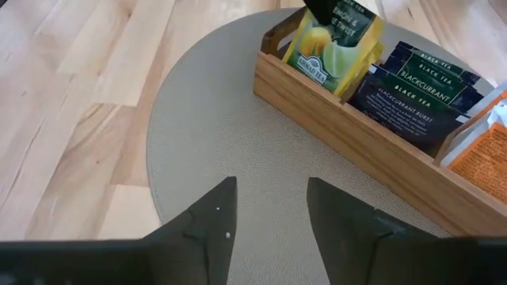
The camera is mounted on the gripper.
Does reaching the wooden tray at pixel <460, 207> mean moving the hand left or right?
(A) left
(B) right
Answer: (B) right
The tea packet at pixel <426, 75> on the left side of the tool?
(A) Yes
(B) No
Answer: (B) No
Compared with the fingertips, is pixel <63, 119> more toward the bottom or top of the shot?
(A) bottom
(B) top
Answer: (B) top
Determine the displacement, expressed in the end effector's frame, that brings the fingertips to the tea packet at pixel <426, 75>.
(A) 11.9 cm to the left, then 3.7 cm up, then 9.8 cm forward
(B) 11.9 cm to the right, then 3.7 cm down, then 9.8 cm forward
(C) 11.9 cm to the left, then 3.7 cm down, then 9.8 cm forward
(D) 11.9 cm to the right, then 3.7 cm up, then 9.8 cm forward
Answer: (D) 11.9 cm to the right, then 3.7 cm up, then 9.8 cm forward
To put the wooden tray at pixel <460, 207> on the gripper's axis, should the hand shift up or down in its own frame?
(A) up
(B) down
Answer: (B) down
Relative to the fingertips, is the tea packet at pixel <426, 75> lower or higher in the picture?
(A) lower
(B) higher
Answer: (B) higher
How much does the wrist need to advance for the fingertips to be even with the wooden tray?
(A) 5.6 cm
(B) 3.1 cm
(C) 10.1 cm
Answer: (A) 5.6 cm
